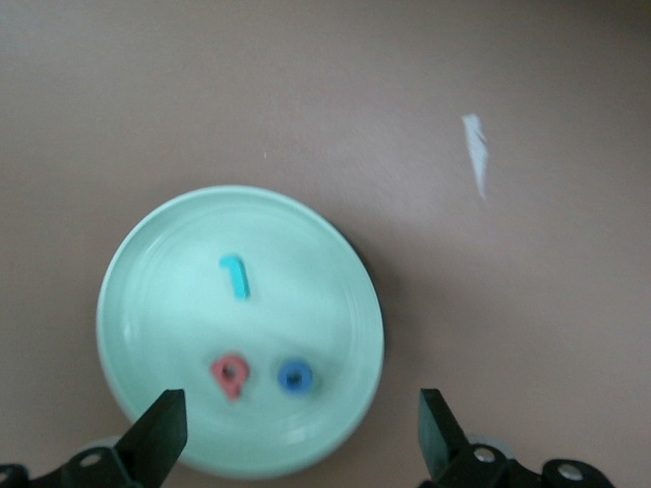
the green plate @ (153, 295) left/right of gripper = left
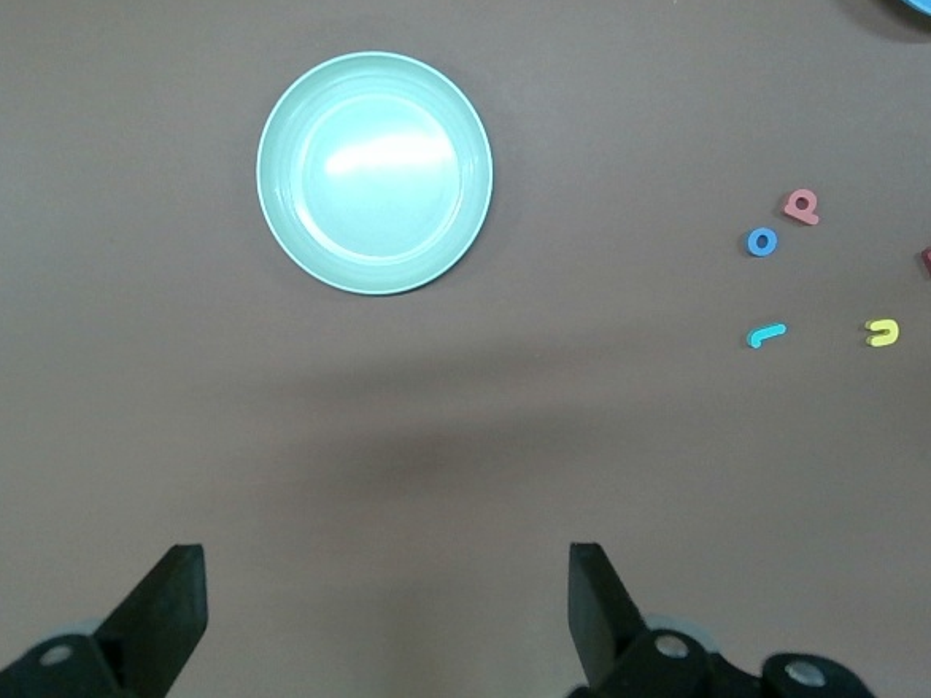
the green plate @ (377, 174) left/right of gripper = left
